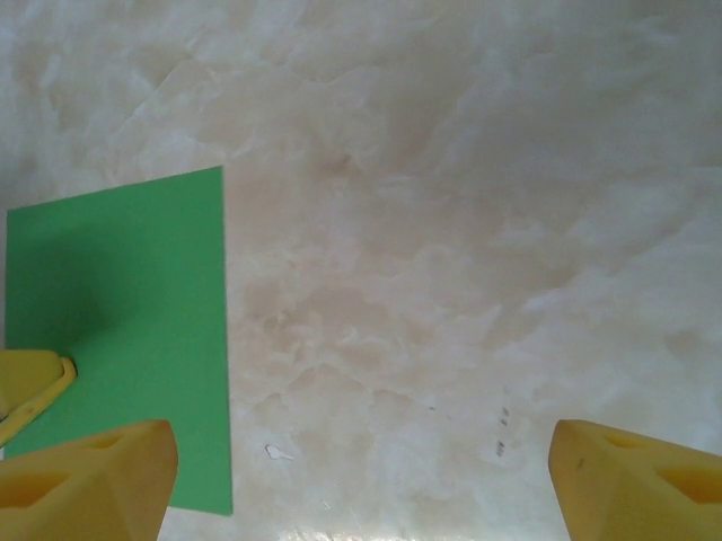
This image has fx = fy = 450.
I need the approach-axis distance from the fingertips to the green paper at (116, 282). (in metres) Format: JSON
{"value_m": 0.182}
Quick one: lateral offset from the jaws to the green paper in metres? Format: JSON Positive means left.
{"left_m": 0.155}
